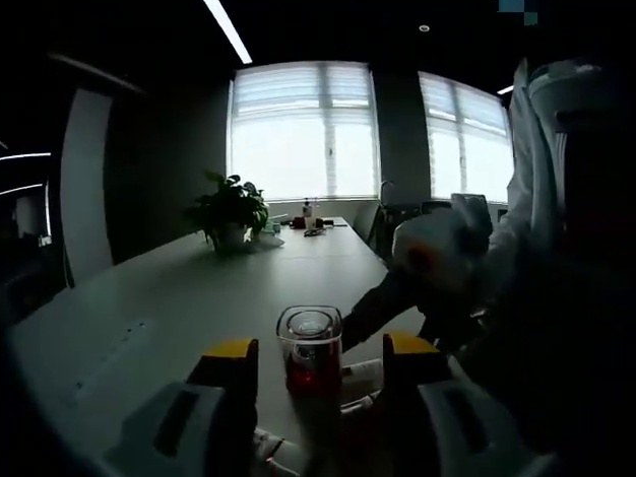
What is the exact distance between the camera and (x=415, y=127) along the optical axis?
217.4 cm

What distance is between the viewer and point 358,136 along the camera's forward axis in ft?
7.456

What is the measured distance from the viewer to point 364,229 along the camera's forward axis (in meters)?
1.147

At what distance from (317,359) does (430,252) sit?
108 millimetres

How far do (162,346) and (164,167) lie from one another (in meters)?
2.875

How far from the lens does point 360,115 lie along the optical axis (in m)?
2.216

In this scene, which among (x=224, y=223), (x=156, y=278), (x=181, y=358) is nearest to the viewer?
(x=181, y=358)

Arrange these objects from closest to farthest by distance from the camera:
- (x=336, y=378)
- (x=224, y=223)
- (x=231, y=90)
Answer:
(x=336, y=378), (x=224, y=223), (x=231, y=90)

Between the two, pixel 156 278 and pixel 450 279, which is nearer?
pixel 450 279

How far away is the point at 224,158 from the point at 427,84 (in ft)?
9.296

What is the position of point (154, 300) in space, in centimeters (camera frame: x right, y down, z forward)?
(-43.4, 16.5, 42.9)

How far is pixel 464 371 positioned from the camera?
0.209 meters

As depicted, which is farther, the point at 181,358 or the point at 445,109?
the point at 445,109

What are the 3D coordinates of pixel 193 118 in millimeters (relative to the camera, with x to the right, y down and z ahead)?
(-1625, -1561, 2113)

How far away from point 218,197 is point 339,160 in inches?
70.45

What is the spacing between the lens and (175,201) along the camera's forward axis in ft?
7.579

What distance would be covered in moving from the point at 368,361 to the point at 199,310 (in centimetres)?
37.5

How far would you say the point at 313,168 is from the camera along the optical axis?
2.352 m

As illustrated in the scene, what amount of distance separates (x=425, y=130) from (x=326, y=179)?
1417 mm

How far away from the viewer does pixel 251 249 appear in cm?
92.4

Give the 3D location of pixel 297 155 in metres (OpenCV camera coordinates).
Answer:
(-0.241, -0.948, 2.321)

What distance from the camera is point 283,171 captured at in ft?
7.735

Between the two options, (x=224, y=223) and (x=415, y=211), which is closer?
(x=224, y=223)
